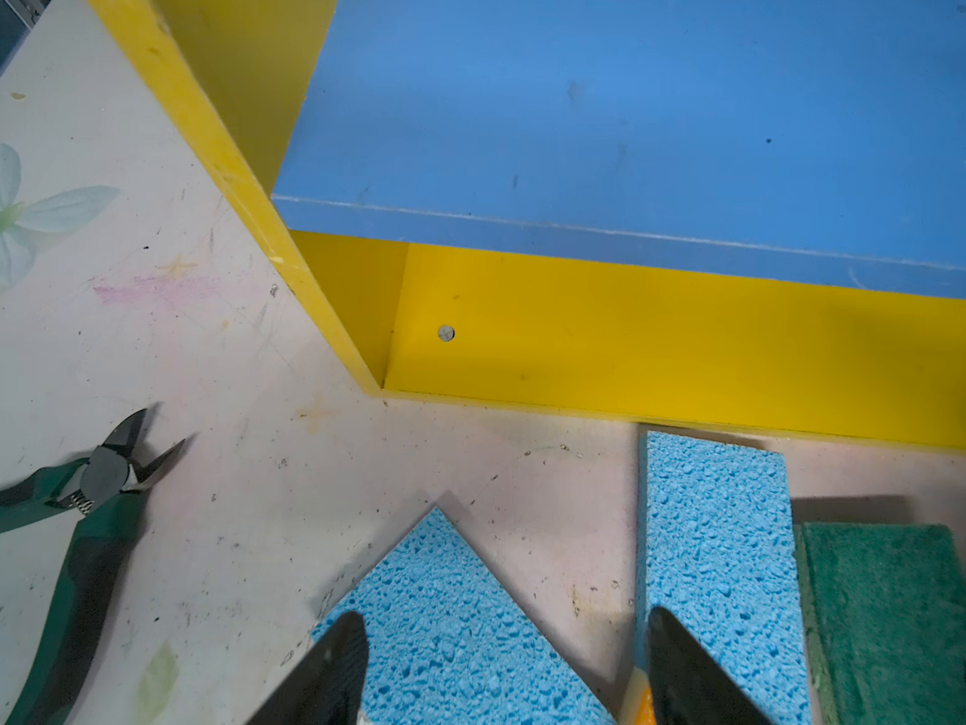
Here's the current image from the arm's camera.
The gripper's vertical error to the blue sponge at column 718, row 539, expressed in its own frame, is 7 cm down.
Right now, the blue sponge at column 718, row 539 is 16 cm from the gripper tips.
